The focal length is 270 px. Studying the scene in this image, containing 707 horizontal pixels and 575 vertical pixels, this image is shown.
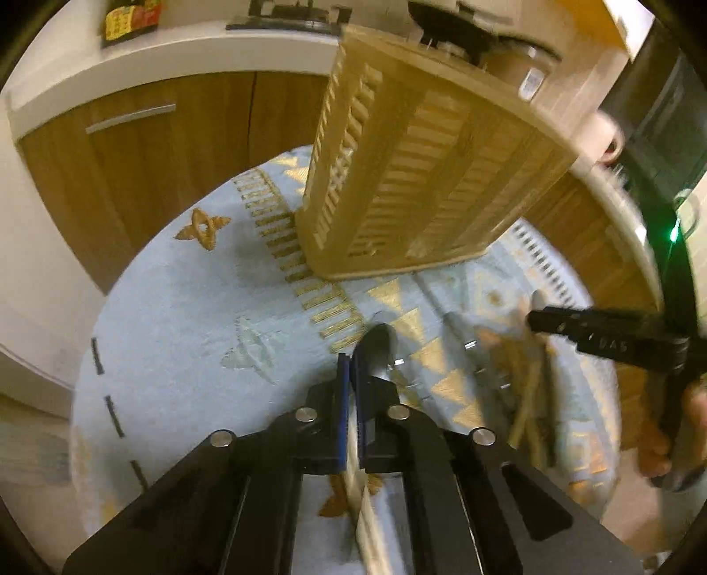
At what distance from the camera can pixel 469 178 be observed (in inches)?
4.93

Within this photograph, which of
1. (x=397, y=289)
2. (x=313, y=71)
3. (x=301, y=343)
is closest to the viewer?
(x=301, y=343)

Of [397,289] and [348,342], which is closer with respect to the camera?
[348,342]

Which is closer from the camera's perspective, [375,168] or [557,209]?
[375,168]

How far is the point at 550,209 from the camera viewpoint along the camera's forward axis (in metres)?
0.809

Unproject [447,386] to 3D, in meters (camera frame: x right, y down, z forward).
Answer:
(0.065, 0.063, 0.172)

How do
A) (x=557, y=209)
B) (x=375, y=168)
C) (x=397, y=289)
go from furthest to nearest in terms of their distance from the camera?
(x=557, y=209)
(x=397, y=289)
(x=375, y=168)

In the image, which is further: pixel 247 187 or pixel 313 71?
pixel 313 71

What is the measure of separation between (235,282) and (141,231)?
39.2 cm

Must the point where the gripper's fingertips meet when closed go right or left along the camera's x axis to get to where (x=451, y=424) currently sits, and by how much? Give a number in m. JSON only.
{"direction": "right", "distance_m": 0.066}

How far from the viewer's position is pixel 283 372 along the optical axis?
14.8 cm

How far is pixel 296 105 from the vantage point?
29.9 centimetres

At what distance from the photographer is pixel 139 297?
13.8 cm

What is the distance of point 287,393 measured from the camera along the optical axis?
14.2 cm

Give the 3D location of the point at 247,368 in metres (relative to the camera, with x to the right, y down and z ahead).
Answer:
(-0.060, 0.042, 0.142)

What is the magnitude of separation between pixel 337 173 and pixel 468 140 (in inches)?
2.50

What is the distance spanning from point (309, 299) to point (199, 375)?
84 millimetres

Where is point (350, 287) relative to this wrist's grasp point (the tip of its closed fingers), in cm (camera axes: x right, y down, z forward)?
(-0.2, -4.0, 5.6)

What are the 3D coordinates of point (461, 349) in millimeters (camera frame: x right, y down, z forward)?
(81, 41, 190)

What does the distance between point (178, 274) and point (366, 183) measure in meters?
0.133

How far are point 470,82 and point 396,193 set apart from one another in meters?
0.066

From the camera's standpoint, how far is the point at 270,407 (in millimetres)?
136

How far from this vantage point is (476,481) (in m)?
0.054

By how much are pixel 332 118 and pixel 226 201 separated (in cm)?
12.2

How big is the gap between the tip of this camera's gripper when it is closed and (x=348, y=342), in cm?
3.8

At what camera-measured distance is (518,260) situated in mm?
268

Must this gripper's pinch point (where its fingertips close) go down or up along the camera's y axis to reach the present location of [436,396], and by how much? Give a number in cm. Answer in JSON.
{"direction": "down", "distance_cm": 3.3}
